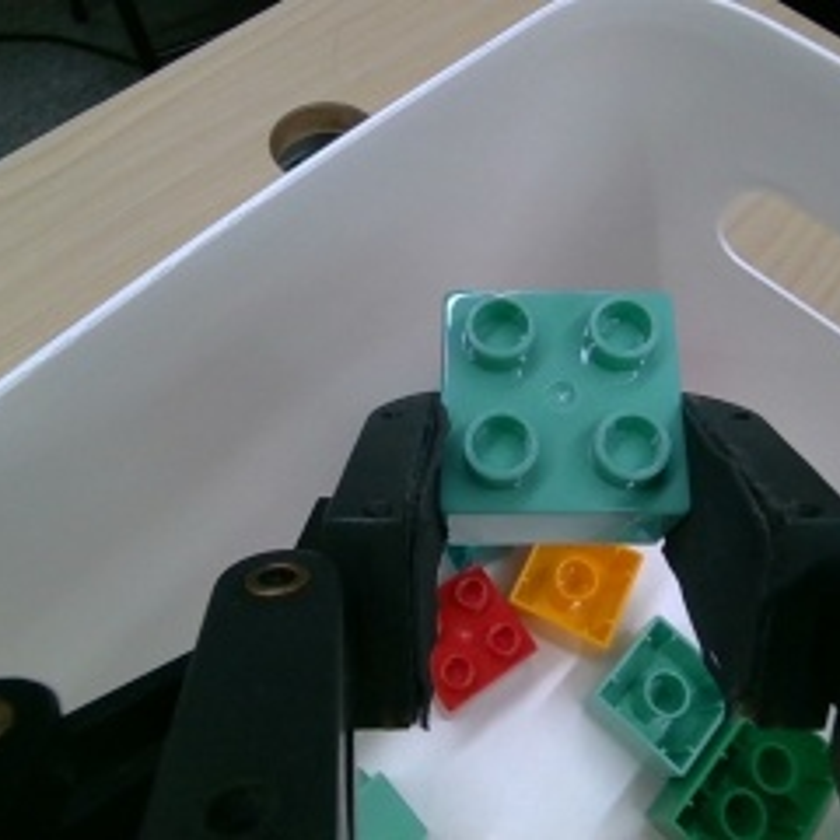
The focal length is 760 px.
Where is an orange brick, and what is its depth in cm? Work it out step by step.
Position in the image: (579, 589)
Edge pixels: (527, 565), (625, 603)
Size in the image = √((625 − 527)² + (603 − 565)²) = 105 px
True size ≈ 3.2 cm
Depth = focal length × true size / size in the image = 760 × 3.2 / 105 = 23.2 cm
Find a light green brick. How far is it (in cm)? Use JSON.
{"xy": [656, 691], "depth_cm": 22.1}
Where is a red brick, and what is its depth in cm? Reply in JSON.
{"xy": [477, 638], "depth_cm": 21.8}
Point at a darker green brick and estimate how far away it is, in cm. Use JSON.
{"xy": [743, 796], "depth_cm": 20.5}
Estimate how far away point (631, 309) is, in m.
0.109
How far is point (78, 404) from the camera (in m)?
0.120
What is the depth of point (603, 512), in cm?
9.8
